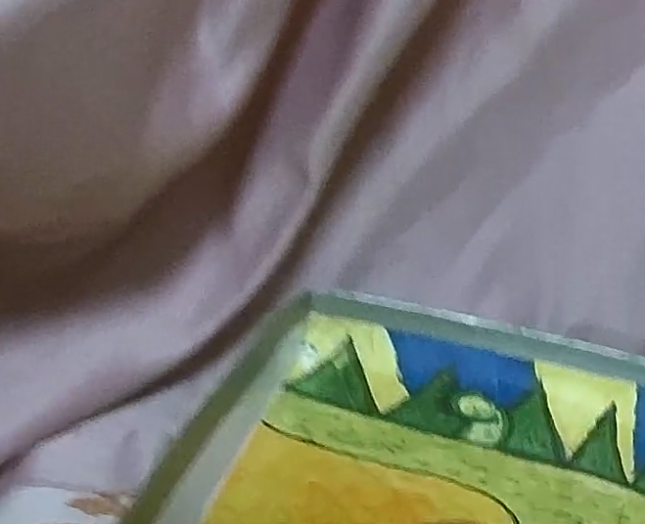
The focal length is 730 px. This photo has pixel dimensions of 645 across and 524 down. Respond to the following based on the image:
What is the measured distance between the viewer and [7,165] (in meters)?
0.20

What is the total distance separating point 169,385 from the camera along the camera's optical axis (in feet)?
1.04

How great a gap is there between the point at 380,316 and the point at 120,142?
0.575 ft

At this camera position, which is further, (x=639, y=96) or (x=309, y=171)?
(x=639, y=96)

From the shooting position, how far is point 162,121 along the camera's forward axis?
0.791ft

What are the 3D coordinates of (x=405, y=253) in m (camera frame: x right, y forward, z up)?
(0.043, 0.378, 0.004)

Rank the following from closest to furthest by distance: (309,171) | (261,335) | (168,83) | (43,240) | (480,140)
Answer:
1. (168,83)
2. (43,240)
3. (309,171)
4. (261,335)
5. (480,140)

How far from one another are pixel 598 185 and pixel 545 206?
30 millimetres

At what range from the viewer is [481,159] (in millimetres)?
362

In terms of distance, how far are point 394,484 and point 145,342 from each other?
12.1 cm

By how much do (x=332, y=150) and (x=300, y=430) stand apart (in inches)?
4.57

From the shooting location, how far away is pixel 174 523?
22.6 cm

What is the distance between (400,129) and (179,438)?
0.19 meters

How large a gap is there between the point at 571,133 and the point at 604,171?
2.6 cm

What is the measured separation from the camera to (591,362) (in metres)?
0.34

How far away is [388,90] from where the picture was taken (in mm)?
351

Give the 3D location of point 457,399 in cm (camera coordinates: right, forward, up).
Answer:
(6.4, 33.8, -6.5)

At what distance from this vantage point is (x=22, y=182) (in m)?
0.21

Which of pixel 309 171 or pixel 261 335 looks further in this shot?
pixel 261 335

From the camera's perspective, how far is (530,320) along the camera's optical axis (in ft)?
1.25

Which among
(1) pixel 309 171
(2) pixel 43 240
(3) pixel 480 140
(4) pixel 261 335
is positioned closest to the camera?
(2) pixel 43 240

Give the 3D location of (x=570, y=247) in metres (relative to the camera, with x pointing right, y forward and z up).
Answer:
(0.128, 0.367, 0.009)
